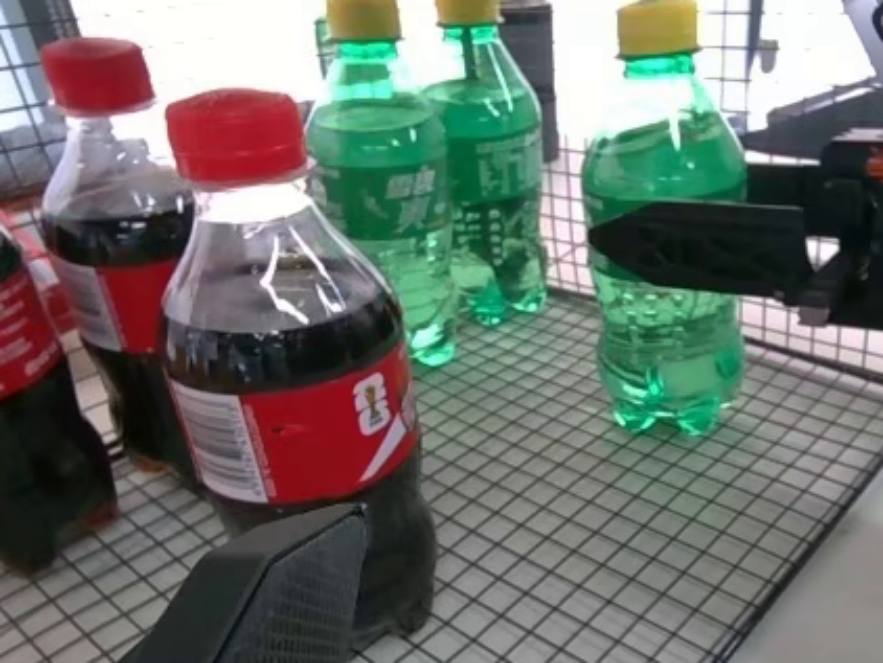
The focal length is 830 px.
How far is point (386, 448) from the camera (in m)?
0.22
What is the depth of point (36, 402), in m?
0.26
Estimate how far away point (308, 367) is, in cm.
19.7
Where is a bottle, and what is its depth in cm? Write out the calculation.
Pixel: (287, 364)
Opposite edges: (171, 386), (405, 350)
Size in the image = √((405 - 171)² + (386 - 350)²) = 237 px
Physical size ≈ 5.8 cm
Distance from the camera = focal length · physical size / size in the image = 830 · 5.8 / 237 = 20.3 cm
